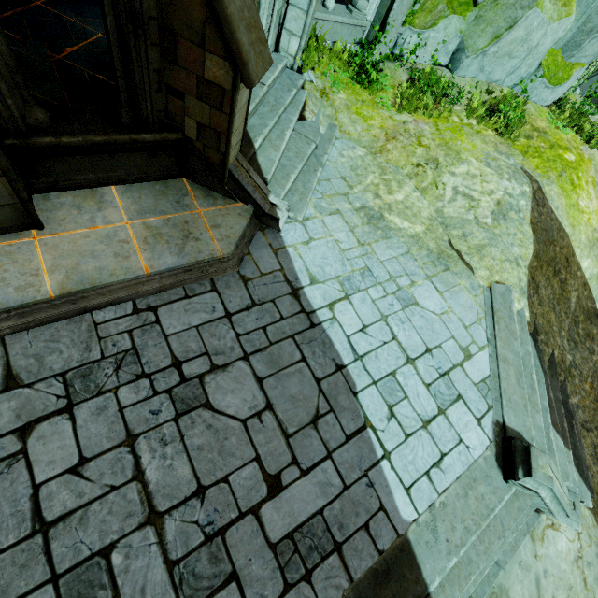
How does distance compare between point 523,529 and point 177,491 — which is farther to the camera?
point 523,529

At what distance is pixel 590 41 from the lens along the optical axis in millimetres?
9938

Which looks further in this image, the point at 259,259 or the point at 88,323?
the point at 259,259

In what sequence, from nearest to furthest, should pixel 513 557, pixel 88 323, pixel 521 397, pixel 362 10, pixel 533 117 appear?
pixel 88 323 < pixel 513 557 < pixel 521 397 < pixel 362 10 < pixel 533 117

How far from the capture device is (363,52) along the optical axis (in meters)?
9.09

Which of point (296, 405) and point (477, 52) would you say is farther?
point (477, 52)

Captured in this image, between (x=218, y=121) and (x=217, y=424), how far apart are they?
423 centimetres

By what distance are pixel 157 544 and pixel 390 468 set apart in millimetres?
3099

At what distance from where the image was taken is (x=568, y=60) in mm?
10492

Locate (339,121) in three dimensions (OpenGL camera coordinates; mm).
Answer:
(1092, 4756, -8031)

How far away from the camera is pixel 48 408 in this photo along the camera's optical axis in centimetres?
347

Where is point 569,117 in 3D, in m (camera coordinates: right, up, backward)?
(9.84, 6.61, -10.88)

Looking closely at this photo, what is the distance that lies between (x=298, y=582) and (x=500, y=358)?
5261mm

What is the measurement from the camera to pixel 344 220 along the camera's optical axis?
651 cm

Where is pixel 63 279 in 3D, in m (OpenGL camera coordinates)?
(-3.06, 0.25, -3.88)

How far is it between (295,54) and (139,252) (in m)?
6.53

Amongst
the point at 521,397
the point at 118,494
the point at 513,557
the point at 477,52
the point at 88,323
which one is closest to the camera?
the point at 118,494

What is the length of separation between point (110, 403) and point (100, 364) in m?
0.52

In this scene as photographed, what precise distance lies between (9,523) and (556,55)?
57.7 ft

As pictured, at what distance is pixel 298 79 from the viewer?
7.50m

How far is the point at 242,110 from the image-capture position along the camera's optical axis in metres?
4.47

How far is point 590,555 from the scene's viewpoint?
5.65m

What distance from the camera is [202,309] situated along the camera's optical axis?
4.60m
